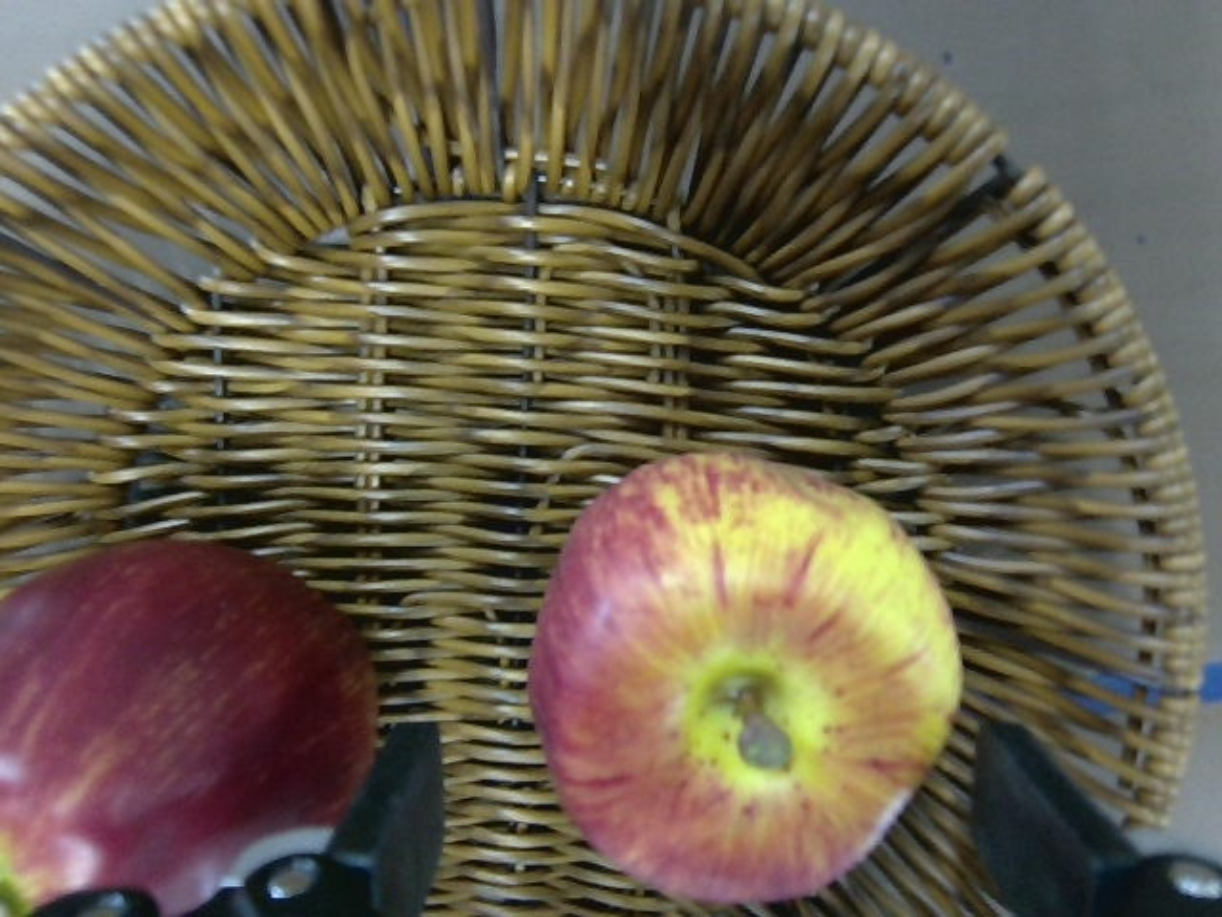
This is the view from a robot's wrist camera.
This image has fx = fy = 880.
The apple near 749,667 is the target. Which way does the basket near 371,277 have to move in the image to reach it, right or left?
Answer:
right
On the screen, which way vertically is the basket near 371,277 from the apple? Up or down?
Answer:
up
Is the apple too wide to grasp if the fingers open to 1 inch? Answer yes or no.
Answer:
yes
